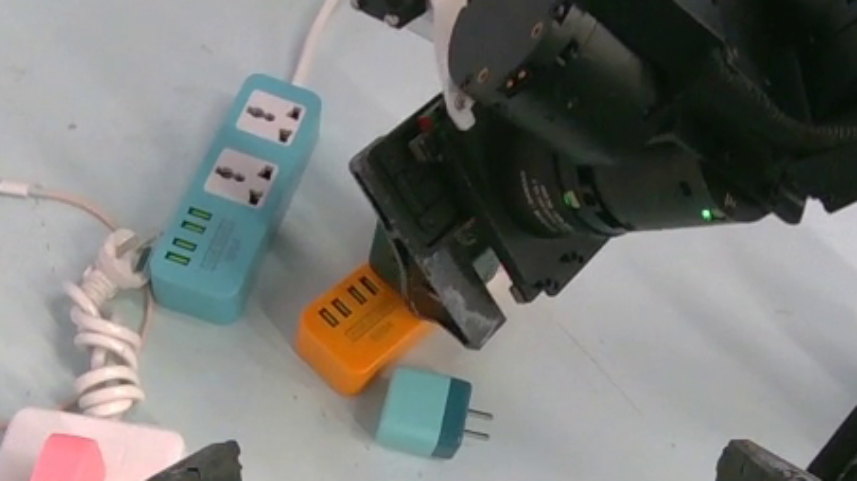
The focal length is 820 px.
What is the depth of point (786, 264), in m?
0.594
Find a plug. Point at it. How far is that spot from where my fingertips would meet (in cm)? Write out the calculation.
Where the fingertips would meet: at (477, 463), depth ≈ 14.9 cm
Plug: at (428, 413), depth ≈ 43.6 cm
Forward = object depth - fingertip depth = 43.6 - 14.9 = 28.7 cm
Right of the fingertips ≈ -2.9 cm
Down from the fingertips ≈ 1.0 cm
Straight-line distance = √(forward² + right² + down²) = √(28.7² + (-2.9)² + 1.0²) = 28.9 cm
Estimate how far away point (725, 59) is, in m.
0.227
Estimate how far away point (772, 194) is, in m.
0.259
